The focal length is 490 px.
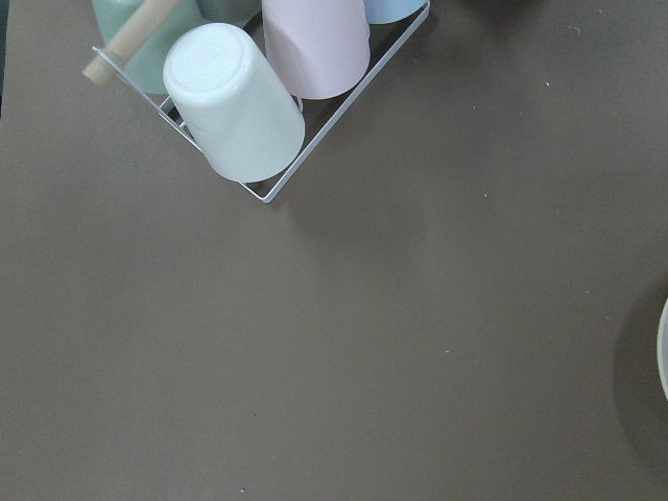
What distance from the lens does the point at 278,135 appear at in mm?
317

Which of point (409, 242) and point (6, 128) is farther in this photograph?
point (6, 128)

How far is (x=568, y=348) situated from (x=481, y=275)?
0.291 ft

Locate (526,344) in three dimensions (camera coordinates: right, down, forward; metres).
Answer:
(0.156, 0.074, 0.394)

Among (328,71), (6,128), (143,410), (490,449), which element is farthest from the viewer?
(6,128)

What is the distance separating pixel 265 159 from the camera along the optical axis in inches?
12.82

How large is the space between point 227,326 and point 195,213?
105 millimetres

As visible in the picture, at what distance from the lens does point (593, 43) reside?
417 mm

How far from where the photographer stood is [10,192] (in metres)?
0.460

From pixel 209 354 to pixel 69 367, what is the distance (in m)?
0.130

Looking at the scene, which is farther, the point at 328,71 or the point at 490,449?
the point at 490,449

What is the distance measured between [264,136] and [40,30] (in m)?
0.333

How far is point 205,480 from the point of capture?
1.341 ft

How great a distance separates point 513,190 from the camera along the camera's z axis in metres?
0.410

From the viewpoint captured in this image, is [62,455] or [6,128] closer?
[62,455]

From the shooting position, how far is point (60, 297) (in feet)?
1.449

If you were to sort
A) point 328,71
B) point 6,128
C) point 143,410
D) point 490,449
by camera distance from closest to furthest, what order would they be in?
1. point 328,71
2. point 490,449
3. point 143,410
4. point 6,128

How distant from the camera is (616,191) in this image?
15.76 inches

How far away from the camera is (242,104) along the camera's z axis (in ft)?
0.921

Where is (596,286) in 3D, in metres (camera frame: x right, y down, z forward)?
(0.212, 0.027, 0.393)

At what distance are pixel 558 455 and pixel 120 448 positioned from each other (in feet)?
1.194

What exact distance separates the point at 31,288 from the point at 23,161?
12.3cm

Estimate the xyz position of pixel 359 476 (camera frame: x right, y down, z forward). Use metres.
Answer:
(0.020, 0.182, 0.396)
